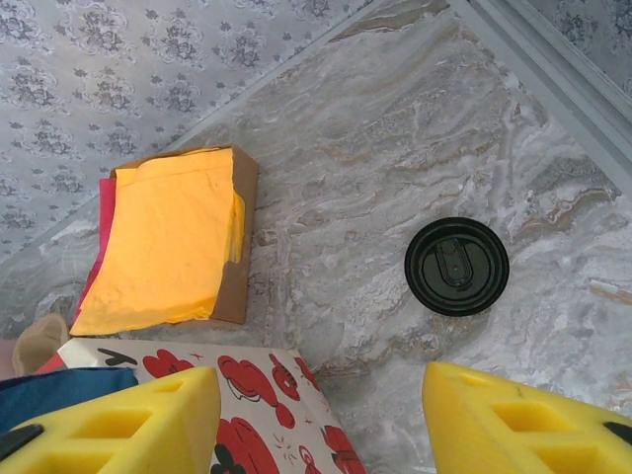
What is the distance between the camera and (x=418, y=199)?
0.404 metres

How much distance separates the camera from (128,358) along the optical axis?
0.635ft

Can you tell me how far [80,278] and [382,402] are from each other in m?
0.479

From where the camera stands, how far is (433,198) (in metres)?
0.398

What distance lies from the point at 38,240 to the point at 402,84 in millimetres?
633

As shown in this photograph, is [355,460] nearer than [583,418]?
No

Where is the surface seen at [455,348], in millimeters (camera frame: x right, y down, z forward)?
(126, 101, 350)

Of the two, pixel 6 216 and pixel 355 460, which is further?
pixel 6 216

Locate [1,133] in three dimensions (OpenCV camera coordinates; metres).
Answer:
(-0.408, -0.134, 0.494)

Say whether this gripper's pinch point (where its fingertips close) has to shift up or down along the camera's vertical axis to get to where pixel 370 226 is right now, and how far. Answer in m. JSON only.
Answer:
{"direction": "up", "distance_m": 0.047}

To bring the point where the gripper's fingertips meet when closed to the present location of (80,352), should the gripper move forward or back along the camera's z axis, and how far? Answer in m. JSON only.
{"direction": "forward", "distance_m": 0.085}

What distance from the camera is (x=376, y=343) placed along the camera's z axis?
380 millimetres

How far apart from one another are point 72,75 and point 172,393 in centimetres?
52.5

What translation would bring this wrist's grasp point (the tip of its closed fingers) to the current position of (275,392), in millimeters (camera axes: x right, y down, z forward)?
(-34, 85, 205)

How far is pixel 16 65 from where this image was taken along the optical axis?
1.425 ft

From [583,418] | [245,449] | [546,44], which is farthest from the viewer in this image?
[546,44]

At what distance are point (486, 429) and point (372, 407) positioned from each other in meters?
0.330

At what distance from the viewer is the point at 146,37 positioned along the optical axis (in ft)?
1.511

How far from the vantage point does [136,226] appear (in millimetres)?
487

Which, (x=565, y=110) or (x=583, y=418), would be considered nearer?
(x=583, y=418)

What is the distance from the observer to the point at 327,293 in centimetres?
41.4

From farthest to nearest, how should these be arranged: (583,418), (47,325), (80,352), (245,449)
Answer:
(47,325)
(245,449)
(80,352)
(583,418)

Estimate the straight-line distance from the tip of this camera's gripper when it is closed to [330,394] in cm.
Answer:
31.4

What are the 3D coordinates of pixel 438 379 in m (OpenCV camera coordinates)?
(0.026, 0.031, 0.083)

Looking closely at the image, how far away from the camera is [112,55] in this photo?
463 mm

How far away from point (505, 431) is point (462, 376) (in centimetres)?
2.1

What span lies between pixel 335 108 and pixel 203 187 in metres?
0.189
